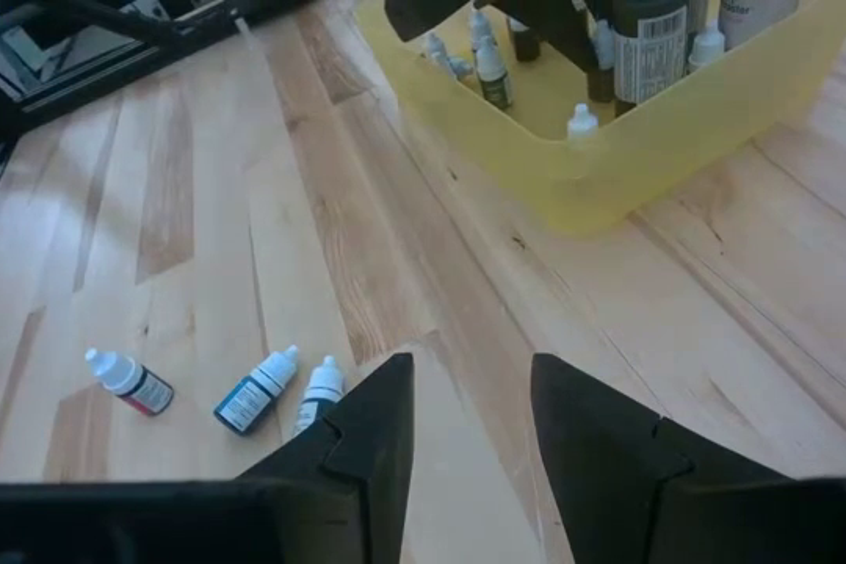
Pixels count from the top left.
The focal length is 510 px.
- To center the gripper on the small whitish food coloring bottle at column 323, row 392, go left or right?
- Pretty sure it's left.
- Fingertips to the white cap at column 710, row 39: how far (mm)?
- Distance is 250 mm.
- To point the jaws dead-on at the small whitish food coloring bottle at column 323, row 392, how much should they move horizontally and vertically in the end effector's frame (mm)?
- Go 56 mm to the left and 69 mm down.
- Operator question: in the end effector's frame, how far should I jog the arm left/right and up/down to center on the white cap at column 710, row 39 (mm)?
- The alignment correction needed for the white cap at column 710, row 39 in the end effector's frame is 136 mm to the right and 82 mm up.
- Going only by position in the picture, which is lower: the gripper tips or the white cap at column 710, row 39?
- The gripper tips are lower in the picture.
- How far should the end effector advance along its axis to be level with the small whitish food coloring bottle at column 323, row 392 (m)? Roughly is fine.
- About 0.10 m along the axis.
